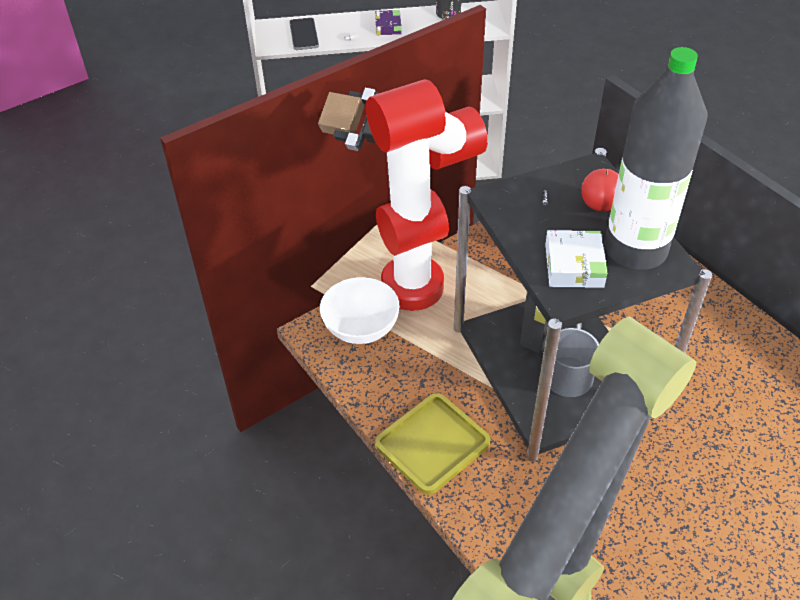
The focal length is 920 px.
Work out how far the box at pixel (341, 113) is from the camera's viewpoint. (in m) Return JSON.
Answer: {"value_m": 1.68}
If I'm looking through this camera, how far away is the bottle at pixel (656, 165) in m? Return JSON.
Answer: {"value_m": 1.12}
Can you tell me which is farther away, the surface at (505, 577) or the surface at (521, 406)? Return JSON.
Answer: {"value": "surface at (521, 406)"}
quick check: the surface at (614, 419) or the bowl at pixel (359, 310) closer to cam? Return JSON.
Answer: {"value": "surface at (614, 419)"}
